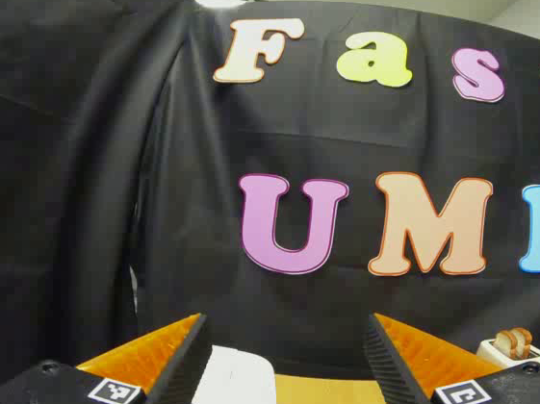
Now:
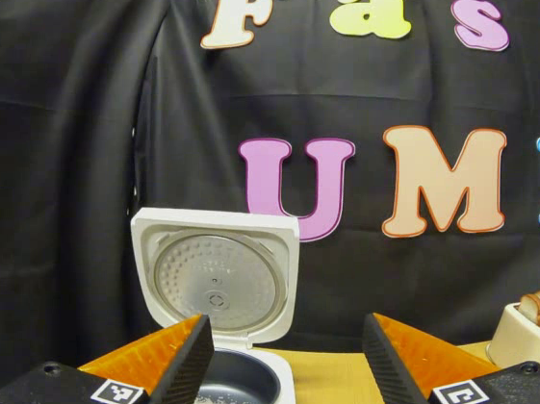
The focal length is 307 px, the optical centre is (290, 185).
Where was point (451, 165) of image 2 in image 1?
[438, 211]
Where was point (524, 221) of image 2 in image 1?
[504, 265]
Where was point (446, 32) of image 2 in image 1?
[445, 81]
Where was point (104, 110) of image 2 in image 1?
[116, 129]
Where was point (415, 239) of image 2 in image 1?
[398, 279]
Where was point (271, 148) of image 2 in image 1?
[270, 184]
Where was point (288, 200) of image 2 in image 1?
[281, 234]
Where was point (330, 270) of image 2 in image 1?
[316, 303]
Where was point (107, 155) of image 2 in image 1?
[114, 173]
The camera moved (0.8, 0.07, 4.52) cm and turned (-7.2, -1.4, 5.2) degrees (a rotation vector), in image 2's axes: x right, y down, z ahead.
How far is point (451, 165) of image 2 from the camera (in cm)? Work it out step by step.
Same point in image 1: (438, 211)
Lens distortion: too large to triangulate
Estimated depth ≈ 68.1 cm
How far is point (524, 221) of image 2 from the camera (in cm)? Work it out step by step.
Same point in image 1: (504, 265)
Lens distortion: too large to triangulate
Estimated depth ≈ 64.6 cm
